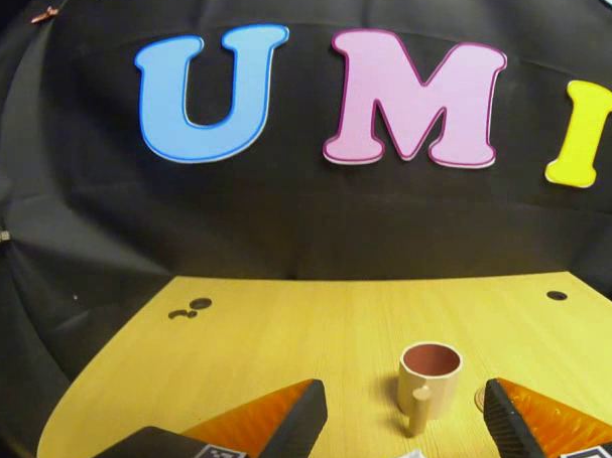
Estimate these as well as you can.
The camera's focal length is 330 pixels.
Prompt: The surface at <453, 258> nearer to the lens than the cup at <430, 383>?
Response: no

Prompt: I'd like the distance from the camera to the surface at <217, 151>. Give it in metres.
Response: Approximately 0.645 m.

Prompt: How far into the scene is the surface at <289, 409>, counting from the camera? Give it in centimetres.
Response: That's 12.5 cm.

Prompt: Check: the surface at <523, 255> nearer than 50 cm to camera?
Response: no

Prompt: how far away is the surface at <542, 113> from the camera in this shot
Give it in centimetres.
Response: The depth is 52.9 cm.

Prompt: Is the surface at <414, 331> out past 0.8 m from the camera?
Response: no

